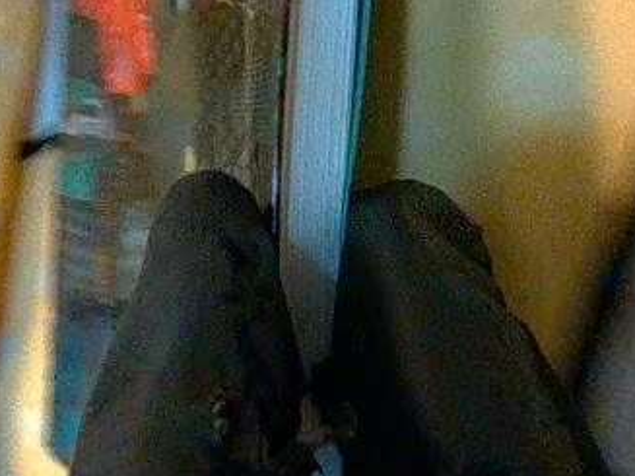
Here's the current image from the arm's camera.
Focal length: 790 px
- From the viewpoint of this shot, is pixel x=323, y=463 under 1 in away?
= no
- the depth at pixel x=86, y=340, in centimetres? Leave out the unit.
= 18.0
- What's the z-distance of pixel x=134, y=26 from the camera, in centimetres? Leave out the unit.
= 15.1
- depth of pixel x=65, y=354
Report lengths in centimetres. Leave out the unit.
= 19.2
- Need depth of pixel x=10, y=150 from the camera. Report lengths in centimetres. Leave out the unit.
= 23.6
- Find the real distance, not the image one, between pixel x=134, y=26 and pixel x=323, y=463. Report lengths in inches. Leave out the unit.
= 4.0
